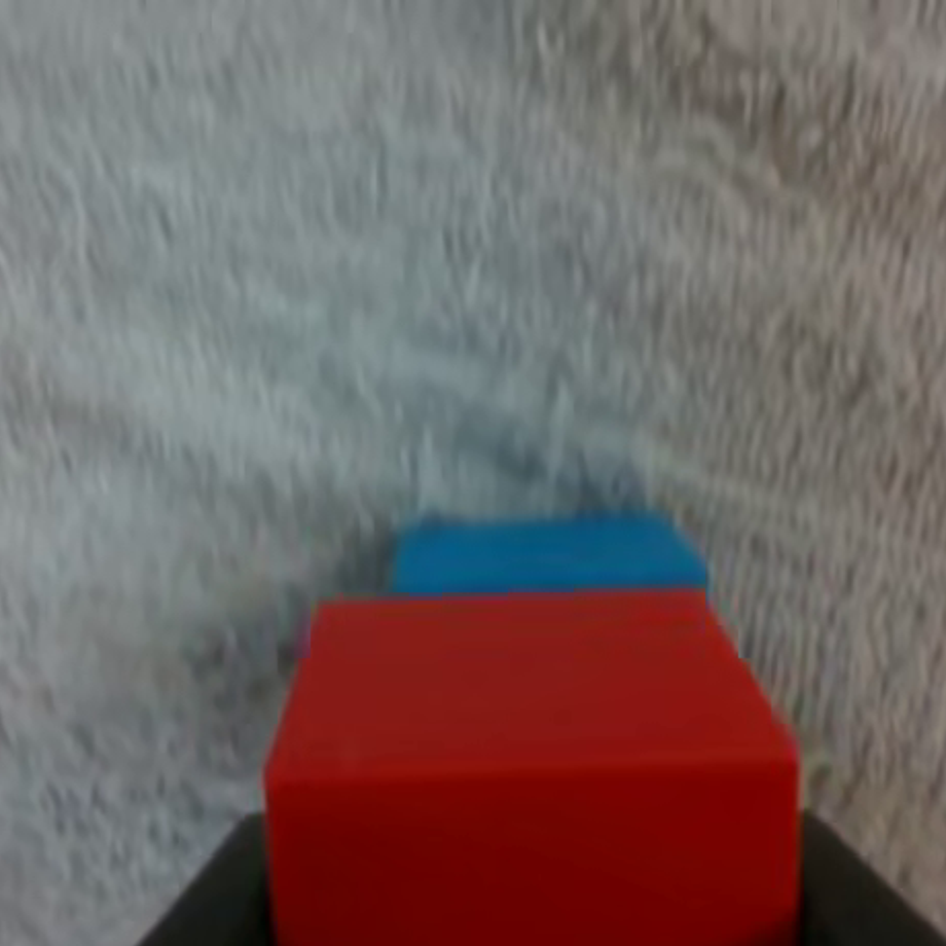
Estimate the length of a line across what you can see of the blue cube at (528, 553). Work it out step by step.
True size ≈ 4.1 cm
Opposite edges: (393, 557), (693, 550)
Size in pixels = sqrt((693 - 393)^2 + (557 - 550)^2) = 300 px
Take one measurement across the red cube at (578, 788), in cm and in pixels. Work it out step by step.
True size ≈ 3.8 cm
Opposite edges: (266, 788), (796, 788)
Size in pixels = 796 - 266 = 530 px
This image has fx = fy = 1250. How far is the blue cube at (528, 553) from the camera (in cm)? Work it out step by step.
Distance = focal length * true size / size in pixels = 1250 * 4.1 / 300 = 17.1 cm
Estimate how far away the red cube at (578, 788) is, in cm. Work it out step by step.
Distance = focal length * true size / size in pixels = 1250 * 3.8 / 530 = 9.0 cm
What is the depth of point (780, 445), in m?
0.187
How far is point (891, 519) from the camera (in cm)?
19.0
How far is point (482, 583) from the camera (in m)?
0.155
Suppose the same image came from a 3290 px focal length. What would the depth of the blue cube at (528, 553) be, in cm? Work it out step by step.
Distance = focal length * true size / size in pixels = 3290 * 4.1 / 300 = 45.0 cm
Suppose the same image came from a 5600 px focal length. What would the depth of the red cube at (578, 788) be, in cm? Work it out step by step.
Distance = focal length * true size / size in pixels = 5600 * 3.8 / 530 = 40.2 cm
